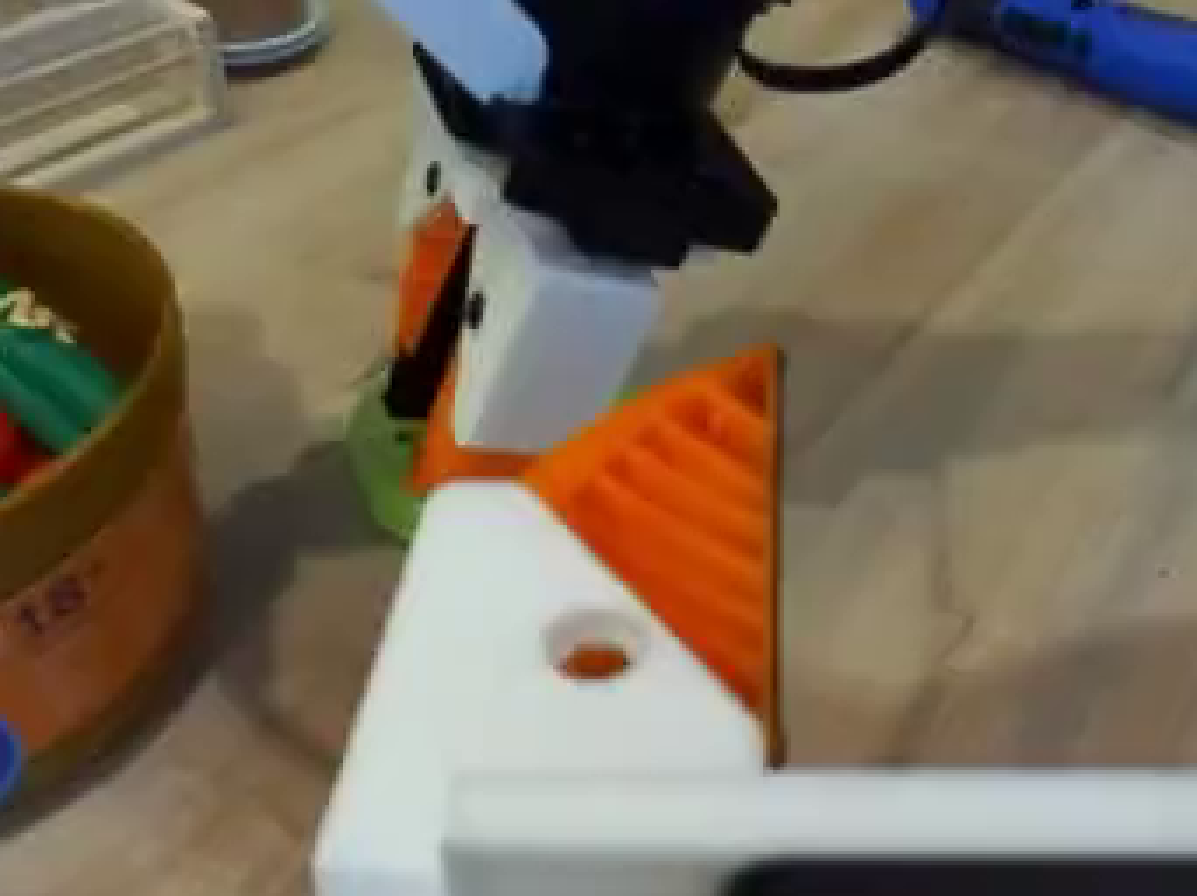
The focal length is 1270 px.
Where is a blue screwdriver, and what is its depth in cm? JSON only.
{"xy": [1195, 71], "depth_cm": 59.8}
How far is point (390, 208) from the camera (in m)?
0.505
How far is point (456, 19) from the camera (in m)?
0.256
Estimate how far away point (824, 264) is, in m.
0.501
